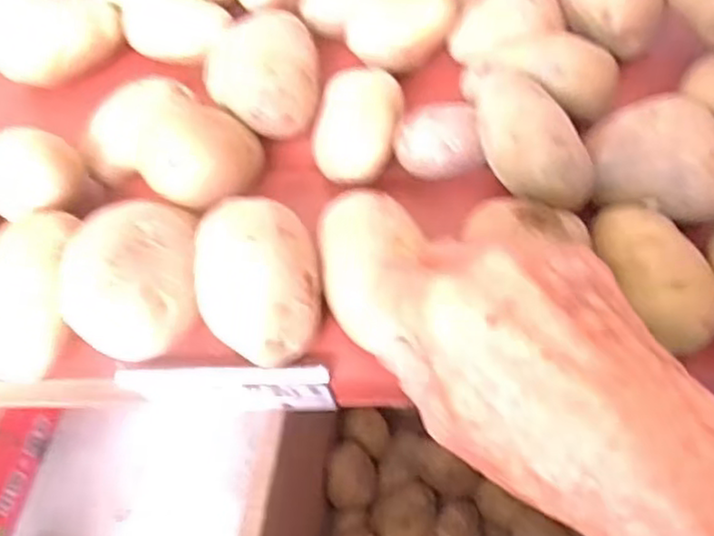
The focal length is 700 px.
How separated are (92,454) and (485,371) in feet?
2.317

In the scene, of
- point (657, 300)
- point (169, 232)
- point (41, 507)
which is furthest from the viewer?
point (41, 507)

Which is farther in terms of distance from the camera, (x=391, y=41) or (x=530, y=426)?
(x=391, y=41)

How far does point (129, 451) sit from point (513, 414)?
2.256 ft

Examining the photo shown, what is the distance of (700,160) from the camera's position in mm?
326

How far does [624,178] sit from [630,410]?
0.666 ft

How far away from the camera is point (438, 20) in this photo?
0.433 metres

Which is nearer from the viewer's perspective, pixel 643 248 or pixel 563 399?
pixel 563 399

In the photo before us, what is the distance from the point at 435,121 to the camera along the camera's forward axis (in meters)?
0.393

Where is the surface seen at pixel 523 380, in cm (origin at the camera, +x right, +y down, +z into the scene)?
(4.7, 3.2, 19.3)

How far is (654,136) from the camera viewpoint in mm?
337

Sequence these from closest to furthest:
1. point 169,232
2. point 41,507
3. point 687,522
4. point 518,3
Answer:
point 687,522
point 169,232
point 518,3
point 41,507

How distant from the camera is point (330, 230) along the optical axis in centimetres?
35.5

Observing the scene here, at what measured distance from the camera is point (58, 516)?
77.0 centimetres

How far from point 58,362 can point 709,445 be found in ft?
0.990

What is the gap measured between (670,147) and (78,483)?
704mm

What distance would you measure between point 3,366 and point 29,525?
0.496 meters

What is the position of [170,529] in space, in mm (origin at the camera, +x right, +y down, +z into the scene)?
(-189, 268, 744)

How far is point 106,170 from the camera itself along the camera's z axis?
42.3cm

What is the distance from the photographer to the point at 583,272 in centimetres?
21.8

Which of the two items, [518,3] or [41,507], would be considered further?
[41,507]

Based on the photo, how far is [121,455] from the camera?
79.4 cm

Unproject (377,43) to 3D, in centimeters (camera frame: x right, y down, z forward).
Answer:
(1.4, -14.0, 43.6)
